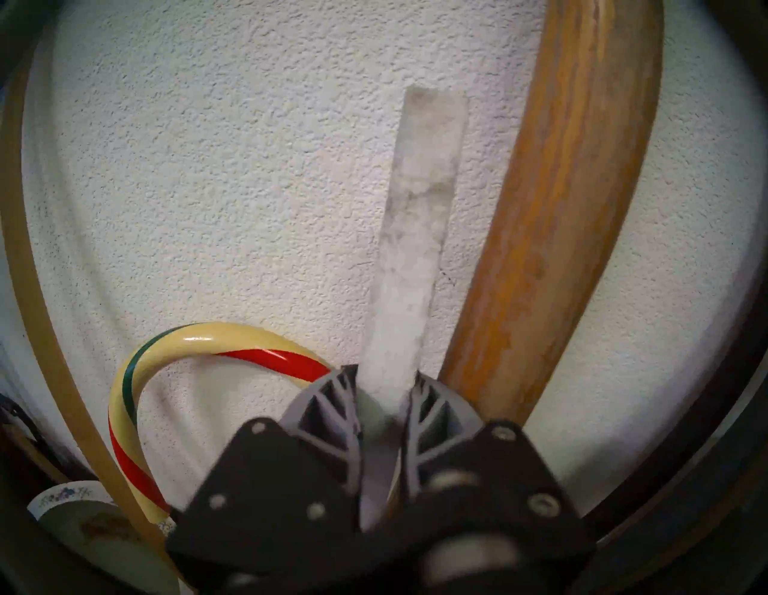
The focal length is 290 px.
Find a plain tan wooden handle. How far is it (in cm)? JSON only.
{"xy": [593, 96], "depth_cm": 5.5}
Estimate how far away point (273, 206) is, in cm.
15.4
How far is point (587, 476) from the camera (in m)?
0.230
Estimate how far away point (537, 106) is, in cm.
6.5
